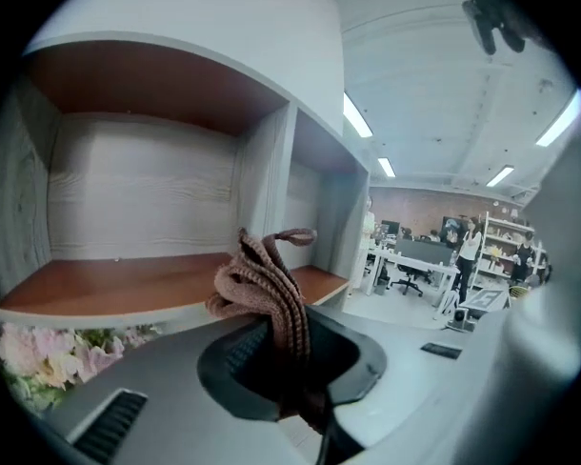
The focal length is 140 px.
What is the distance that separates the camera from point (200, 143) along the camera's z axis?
18.1 centimetres

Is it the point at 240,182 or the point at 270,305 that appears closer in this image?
the point at 270,305

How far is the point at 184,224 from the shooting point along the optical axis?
7.51 inches

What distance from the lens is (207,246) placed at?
0.722 ft

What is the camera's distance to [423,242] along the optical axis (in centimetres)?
165.7

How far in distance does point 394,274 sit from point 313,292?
373.8cm

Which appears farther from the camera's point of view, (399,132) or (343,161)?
(399,132)

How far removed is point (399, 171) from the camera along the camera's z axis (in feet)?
11.923

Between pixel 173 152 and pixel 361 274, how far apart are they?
2.438 metres

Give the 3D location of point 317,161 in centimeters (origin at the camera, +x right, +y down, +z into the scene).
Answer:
(6.0, -15.9, 29.9)

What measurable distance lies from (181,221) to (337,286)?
323 mm

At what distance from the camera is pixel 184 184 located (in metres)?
0.180

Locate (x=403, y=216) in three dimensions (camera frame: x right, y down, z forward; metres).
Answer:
(3.706, -0.528, 4.001)

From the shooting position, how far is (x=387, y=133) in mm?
2151

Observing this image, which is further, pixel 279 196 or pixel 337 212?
pixel 337 212

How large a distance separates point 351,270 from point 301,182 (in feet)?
0.827

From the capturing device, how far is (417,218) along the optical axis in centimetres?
369.1
